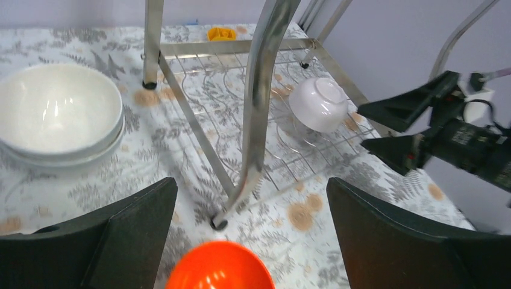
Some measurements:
Which is at less depth: the white bowl @ column 318, row 97 or the rack? Reply in plain English. -> The white bowl is the nearer one.
how wide would u say the white bowl @ column 318, row 97 is
(in centimetres) Reply in plain English. -> I'd say 10.0 cm.
